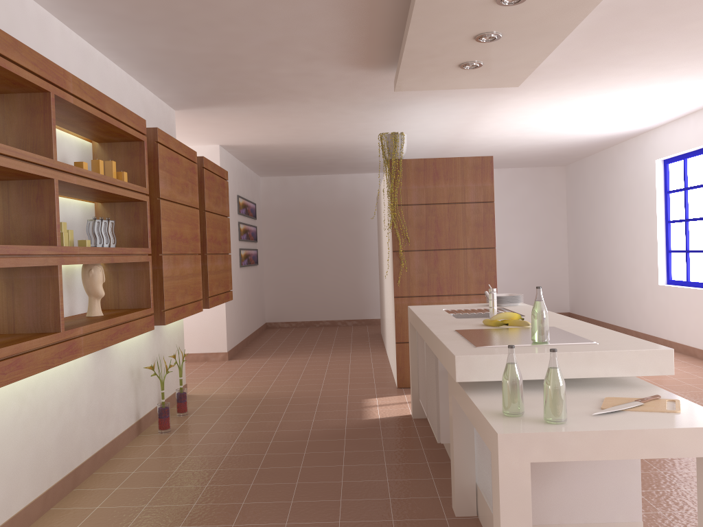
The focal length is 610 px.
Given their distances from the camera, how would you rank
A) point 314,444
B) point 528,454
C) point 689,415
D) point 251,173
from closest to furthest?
point 528,454 → point 689,415 → point 314,444 → point 251,173

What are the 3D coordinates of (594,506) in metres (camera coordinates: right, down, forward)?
(0.92, 0.92, 2.30)

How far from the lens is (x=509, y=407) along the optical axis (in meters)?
1.99

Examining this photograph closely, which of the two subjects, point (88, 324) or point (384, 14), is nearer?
point (88, 324)

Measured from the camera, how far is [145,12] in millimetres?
3185

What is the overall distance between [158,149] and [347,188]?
6440 millimetres

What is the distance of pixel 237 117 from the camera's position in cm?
567

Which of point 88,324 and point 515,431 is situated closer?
point 515,431

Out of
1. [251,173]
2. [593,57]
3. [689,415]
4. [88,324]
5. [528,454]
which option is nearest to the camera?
[528,454]

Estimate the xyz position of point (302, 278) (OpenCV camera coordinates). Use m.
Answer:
(-0.81, 0.24, 10.04)

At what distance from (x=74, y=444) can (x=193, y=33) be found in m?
2.38

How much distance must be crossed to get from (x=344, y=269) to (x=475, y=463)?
24.2ft

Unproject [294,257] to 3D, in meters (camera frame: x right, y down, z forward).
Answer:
(-0.95, -0.10, 10.04)

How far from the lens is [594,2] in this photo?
2.91 m

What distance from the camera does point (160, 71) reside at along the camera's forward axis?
4206mm

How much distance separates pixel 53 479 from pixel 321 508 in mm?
1352

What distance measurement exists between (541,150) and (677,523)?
6.36 meters

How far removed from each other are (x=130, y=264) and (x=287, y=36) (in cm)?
162

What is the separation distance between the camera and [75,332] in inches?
99.2

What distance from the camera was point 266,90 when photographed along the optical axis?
479cm

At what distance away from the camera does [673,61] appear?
14.4 ft

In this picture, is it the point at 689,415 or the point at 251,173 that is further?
the point at 251,173

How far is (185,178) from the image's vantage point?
4250mm
